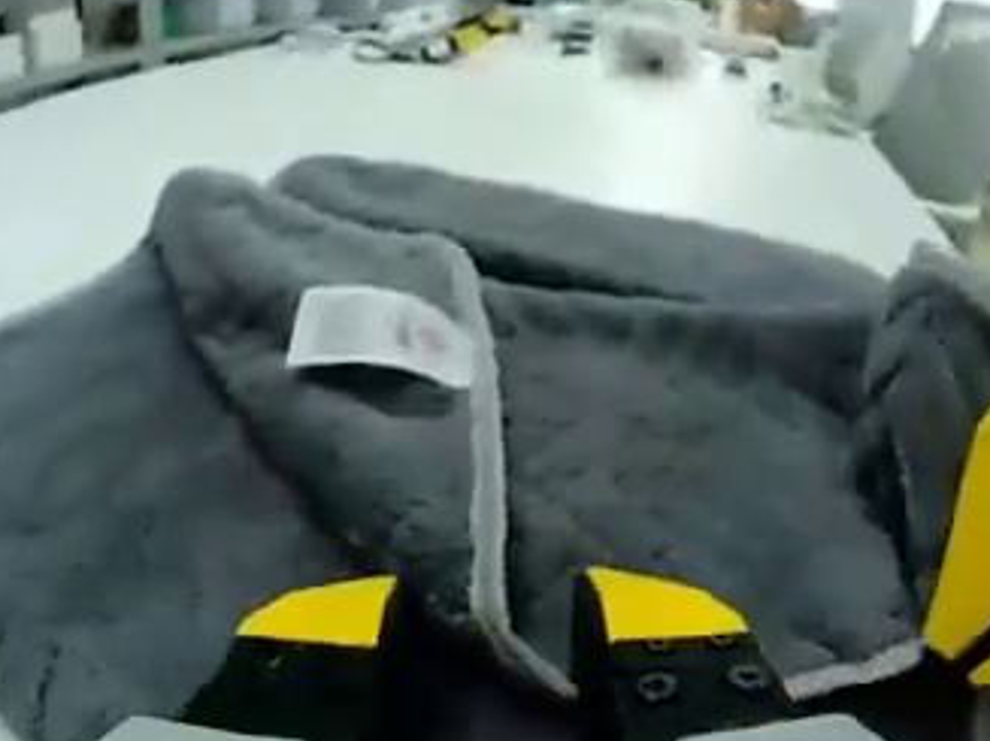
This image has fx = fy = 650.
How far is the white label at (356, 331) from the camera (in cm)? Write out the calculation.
True span ≈ 5.1 cm
Opposite edges: (295, 324), (470, 344)
Span in pixels = √((470 − 295)² + (344 − 324)²) = 176 px
Depth = focal length × true span ÷ span in pixels = 650 × 5.1 ÷ 176 = 18.8 cm
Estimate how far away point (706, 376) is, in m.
0.205
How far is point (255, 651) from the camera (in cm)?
8.2
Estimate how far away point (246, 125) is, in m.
0.560
